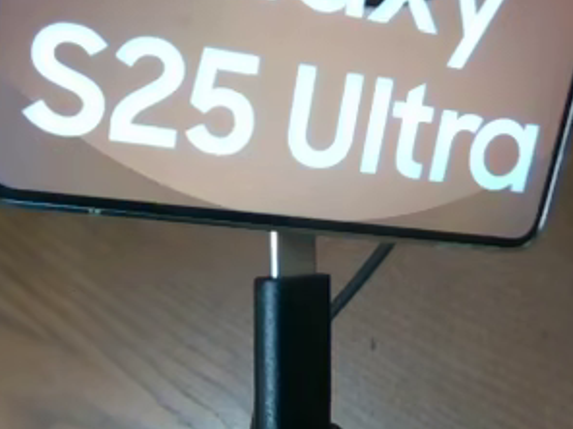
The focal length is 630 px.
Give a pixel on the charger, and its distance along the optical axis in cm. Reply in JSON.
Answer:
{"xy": [291, 352], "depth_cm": 8.3}

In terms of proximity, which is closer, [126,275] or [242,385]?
[242,385]

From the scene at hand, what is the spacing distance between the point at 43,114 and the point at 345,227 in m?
0.038

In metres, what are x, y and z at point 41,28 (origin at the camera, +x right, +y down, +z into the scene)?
(-0.026, -0.020, 0.067)

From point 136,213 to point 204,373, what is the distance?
0.220 metres

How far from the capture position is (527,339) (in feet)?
0.818

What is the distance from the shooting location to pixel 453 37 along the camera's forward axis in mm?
77

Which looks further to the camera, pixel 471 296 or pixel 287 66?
pixel 471 296

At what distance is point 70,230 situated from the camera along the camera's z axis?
316 millimetres

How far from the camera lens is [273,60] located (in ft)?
0.237

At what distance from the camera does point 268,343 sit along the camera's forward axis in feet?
0.273

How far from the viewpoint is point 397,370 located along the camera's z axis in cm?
25.9

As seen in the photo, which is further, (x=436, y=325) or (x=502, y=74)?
(x=436, y=325)

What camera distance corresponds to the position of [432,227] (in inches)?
3.33

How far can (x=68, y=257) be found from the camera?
31.3 cm

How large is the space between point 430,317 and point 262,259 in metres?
0.079

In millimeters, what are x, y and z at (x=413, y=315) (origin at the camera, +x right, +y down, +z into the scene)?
(53, 43, 263)

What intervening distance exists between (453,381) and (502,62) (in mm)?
198
